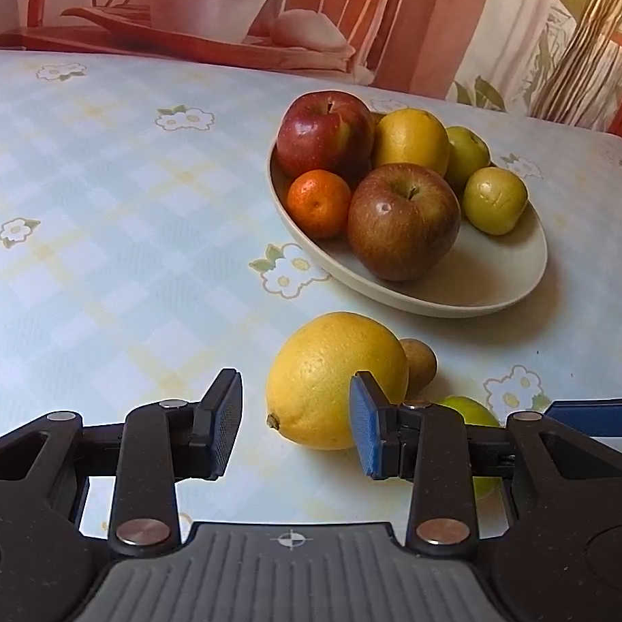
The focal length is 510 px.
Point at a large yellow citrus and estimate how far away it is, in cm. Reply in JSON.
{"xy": [315, 364], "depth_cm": 19.2}
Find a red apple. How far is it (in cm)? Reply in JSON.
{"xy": [402, 214], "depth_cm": 25.8}
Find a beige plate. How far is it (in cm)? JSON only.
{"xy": [481, 275], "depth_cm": 31.8}
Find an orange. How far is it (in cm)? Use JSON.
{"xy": [319, 198], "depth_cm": 28.6}
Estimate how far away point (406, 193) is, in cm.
27.0
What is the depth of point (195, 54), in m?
0.552
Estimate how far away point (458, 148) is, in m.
0.349
